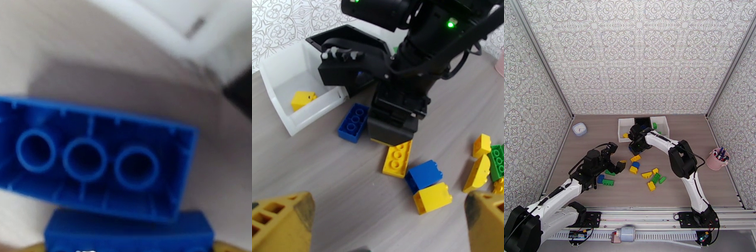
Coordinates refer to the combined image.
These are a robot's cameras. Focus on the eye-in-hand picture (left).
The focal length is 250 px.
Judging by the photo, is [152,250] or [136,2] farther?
[152,250]

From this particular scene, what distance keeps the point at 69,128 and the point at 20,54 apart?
0.037m

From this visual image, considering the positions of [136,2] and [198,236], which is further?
[198,236]

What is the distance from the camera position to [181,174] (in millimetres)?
75

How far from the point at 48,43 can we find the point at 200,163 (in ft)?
0.252

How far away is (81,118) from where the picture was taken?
0.081 metres

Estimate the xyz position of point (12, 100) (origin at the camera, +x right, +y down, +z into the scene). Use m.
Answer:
(-0.035, -0.008, 0.069)

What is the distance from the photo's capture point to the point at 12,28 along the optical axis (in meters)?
0.087

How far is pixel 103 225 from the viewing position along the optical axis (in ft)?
0.275

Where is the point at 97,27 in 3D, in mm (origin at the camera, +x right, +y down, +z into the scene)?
(-11, -37, 88)

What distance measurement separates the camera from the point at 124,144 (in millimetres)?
80

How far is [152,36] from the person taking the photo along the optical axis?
0.060 m

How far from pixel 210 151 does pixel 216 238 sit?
44 millimetres

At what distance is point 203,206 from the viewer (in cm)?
9.8

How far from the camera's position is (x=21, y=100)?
69 millimetres

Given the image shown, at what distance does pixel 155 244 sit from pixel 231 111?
0.058m
